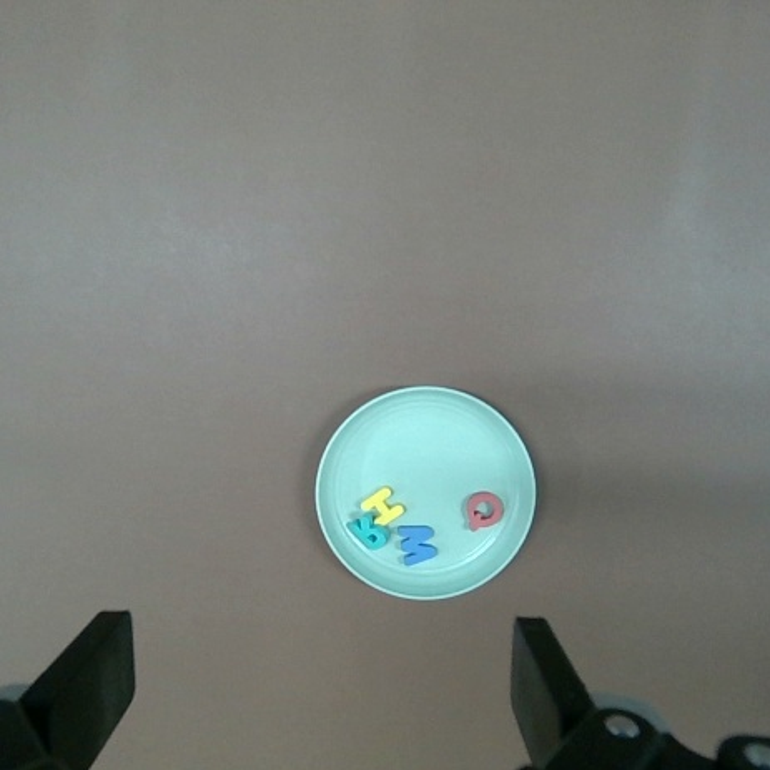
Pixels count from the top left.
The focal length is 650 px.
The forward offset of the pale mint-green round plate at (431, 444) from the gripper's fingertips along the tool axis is 44cm.
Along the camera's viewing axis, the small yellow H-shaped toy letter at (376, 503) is 60cm out.
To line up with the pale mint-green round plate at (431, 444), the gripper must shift right.
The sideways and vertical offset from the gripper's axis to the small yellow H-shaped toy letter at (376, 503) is 2cm to the right and 7cm down.
